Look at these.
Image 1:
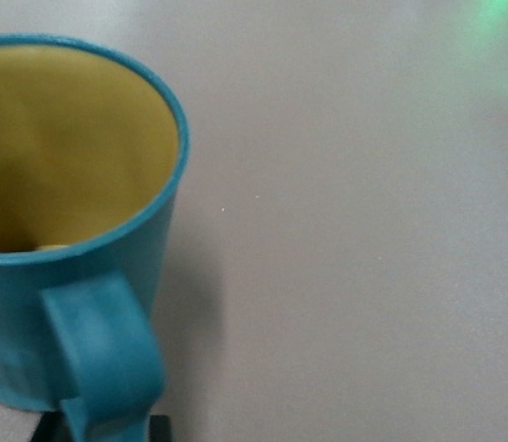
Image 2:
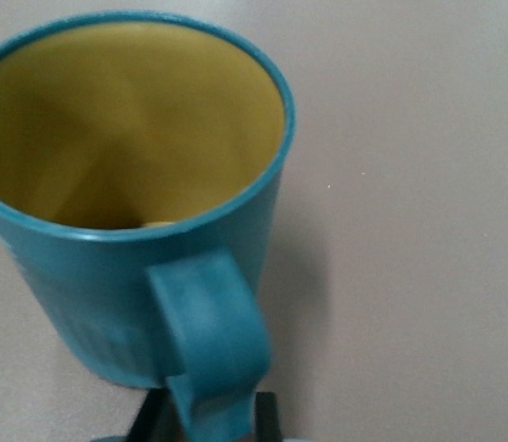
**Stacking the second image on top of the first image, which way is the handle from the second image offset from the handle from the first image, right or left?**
right

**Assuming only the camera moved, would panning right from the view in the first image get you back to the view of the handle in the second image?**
no

